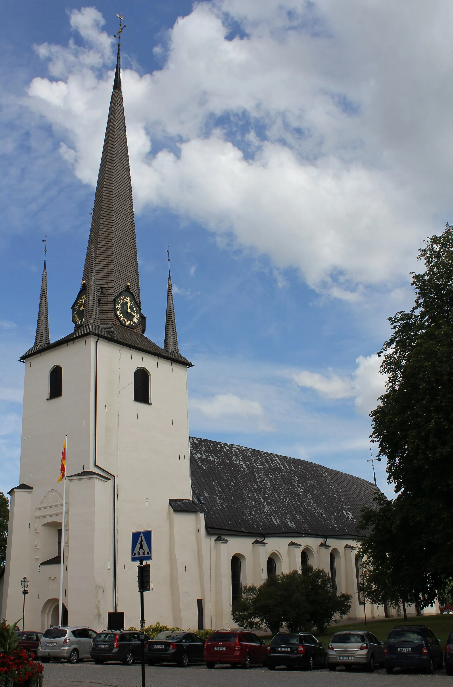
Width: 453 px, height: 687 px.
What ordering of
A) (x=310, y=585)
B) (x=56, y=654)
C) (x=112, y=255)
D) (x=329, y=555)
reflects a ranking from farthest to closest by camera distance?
1. (x=329, y=555)
2. (x=112, y=255)
3. (x=310, y=585)
4. (x=56, y=654)

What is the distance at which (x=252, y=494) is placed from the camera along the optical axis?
43.2 m

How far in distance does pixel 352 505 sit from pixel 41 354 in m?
31.6

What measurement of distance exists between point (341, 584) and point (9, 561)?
26.3m

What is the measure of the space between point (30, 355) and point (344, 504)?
30.3 meters

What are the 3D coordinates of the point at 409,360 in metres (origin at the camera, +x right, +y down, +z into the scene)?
(6.96, 0.63, 24.61)

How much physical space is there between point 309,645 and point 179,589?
11864mm

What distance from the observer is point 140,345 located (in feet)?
114

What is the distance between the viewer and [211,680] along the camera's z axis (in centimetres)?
1686

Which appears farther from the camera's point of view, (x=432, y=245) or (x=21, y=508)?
(x=21, y=508)

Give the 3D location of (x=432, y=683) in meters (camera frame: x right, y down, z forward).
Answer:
(4.97, 8.18, 15.61)

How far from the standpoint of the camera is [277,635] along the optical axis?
2181 centimetres

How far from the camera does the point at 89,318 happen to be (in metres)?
33.4

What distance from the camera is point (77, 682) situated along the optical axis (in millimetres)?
15703

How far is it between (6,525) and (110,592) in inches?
947

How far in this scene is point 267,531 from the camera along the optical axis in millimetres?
41281

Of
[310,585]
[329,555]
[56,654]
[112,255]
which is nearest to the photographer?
[56,654]

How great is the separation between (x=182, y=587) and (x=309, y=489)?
20.5 metres

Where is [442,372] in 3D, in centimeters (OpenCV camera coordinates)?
(774, 105, 2325)

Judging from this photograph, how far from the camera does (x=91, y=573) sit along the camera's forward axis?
28391 millimetres

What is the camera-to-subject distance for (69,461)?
31.4m

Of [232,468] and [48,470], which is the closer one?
[48,470]

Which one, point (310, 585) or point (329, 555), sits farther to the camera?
point (329, 555)
